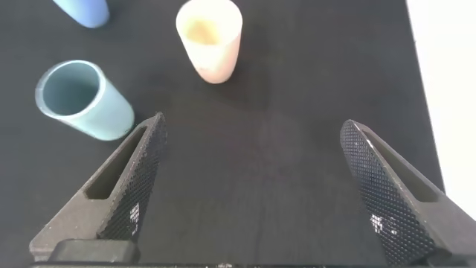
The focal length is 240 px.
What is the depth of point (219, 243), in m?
0.30
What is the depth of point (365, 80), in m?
0.38
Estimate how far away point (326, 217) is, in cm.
31.2
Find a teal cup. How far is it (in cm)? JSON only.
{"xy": [82, 100], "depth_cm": 32.2}
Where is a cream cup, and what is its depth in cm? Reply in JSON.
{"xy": [210, 47], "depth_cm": 27.8}
